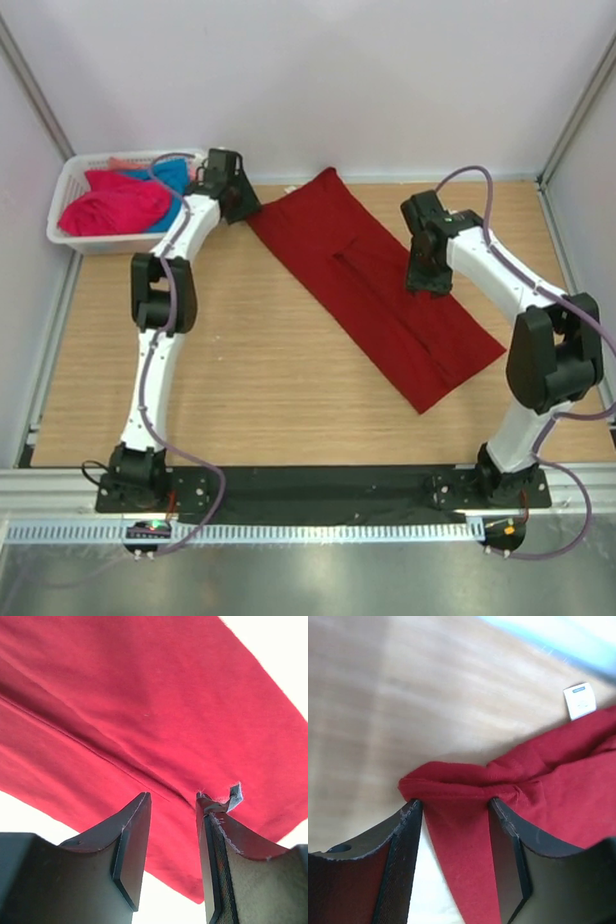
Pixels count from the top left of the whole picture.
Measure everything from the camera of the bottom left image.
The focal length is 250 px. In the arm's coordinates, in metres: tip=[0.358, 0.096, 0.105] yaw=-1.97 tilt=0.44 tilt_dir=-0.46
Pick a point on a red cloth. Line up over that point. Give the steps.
Red cloth: at (163, 699)
Spot straight below the gripper: (171, 747)
Error right in the image ≈ -0.007 m
Error up in the image ≈ 0.044 m
Image right, in the arm's axes = (cos(yaw), sin(yaw)) = (cos(-1.97), sin(-1.97)) = (-0.389, -0.921)
Image up, in the arm's axes = (-sin(yaw), cos(yaw)) = (0.921, -0.389)
Move = error right × image right + error up × image up = -0.007 × (-0.389, -0.921) + 0.044 × (0.921, -0.389) = (0.043, -0.011) m
New position = tip + move = (0.358, 0.096) + (0.043, -0.011) = (0.401, 0.085) m
Distance to move = √(0.043² + (-0.011)²) = 0.044 m
Lined up before moving (within 0.02 m)? 0.044 ≥ 0.02, so no
